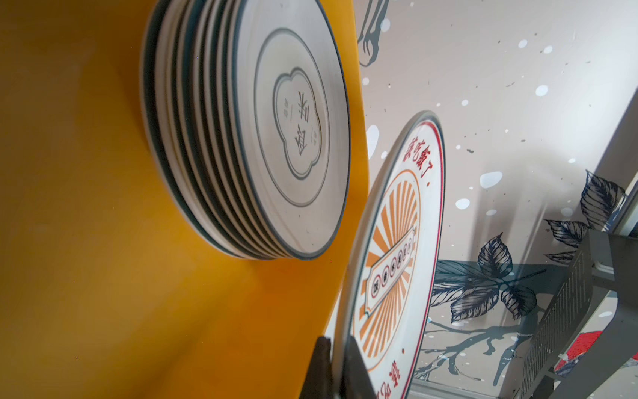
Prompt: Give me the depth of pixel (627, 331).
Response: 27.7 centimetres

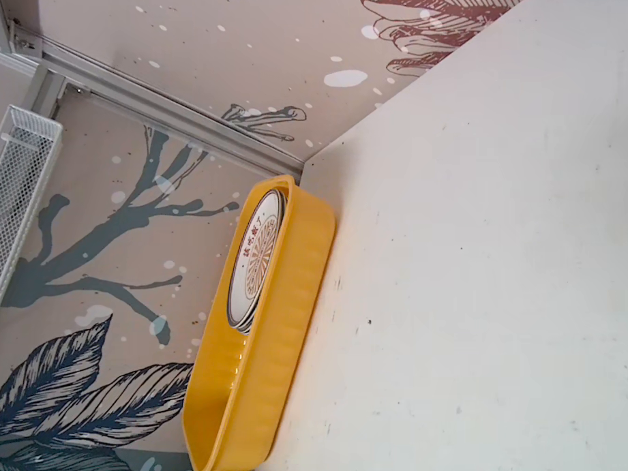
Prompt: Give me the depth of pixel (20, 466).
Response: 66.6 centimetres

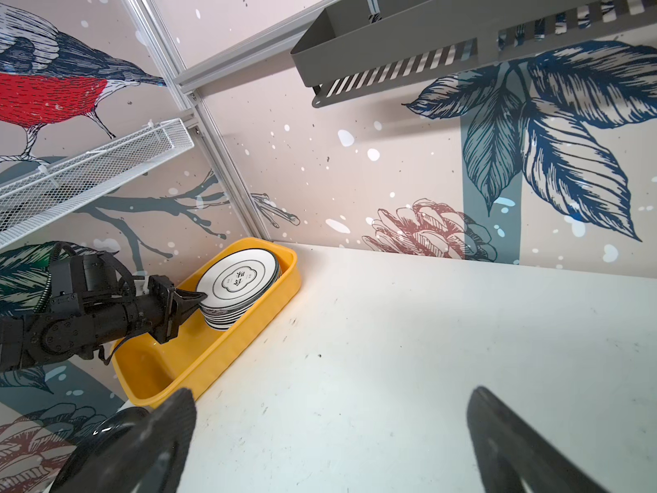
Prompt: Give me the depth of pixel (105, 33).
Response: 51.0 centimetres

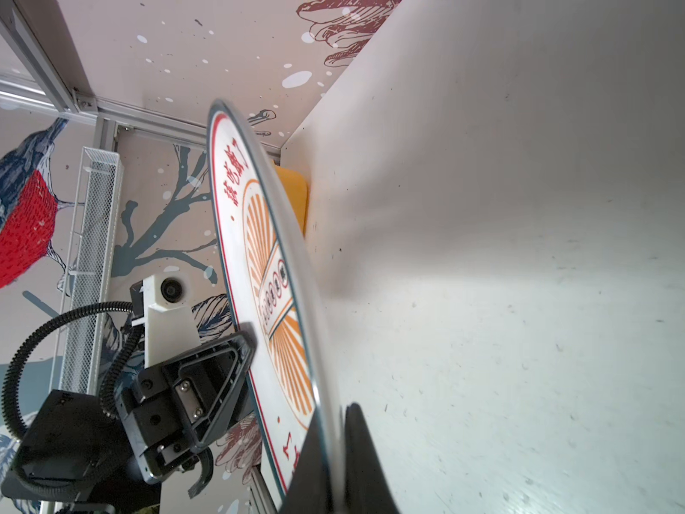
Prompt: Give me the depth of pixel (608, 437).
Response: 14.8 centimetres

